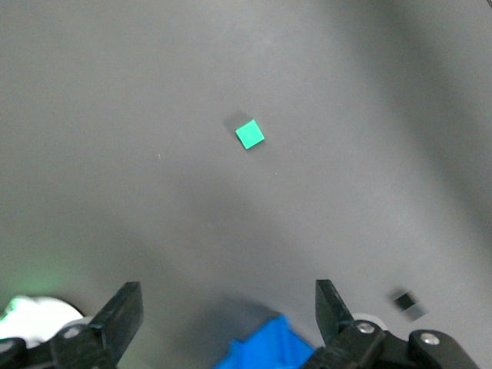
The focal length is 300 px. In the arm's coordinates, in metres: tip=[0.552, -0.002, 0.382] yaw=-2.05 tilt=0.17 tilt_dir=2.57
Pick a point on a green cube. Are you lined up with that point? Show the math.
Green cube: pixel (249, 134)
Going straight down, the gripper lands at: (245, 168)
Error right in the picture ≈ 0.008 m
Error up in the picture ≈ 0.061 m
Picture right, in the arm's axes = (cos(yaw), sin(yaw)) = (cos(-2.05), sin(-2.05)) = (-0.461, -0.887)
Picture up, in the arm's axes = (-sin(yaw), cos(yaw)) = (0.887, -0.461)
Move = error right × picture right + error up × picture up = 0.008 × (-0.461, -0.887) + 0.061 × (0.887, -0.461) = (0.050, -0.035) m
Target = tip + move = (0.552, -0.002) + (0.050, -0.035) = (0.602, -0.037) m
Distance to move = √(0.050² + (-0.035)²) = 0.061 m
Lined up (within 0.02 m)? 0.061 ≥ 0.02, so no
